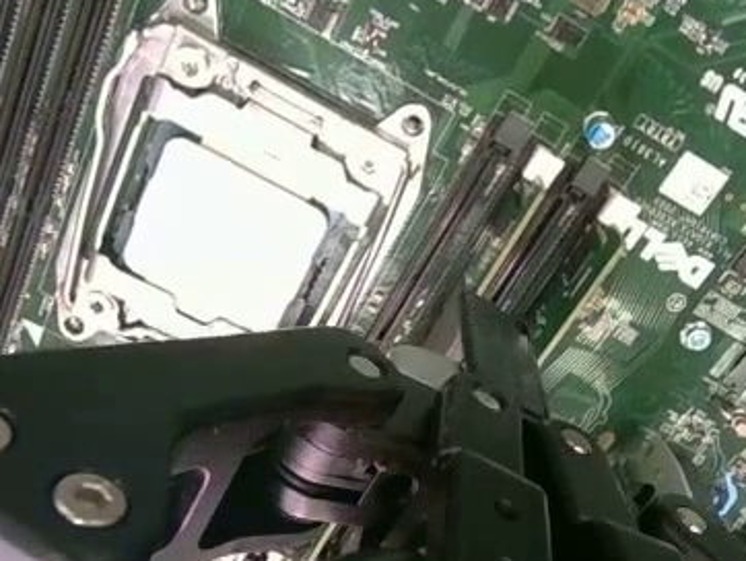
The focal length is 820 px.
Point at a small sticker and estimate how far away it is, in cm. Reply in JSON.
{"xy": [697, 184], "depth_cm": 19.9}
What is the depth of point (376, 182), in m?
0.20
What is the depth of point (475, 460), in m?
0.10
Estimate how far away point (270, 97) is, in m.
0.19
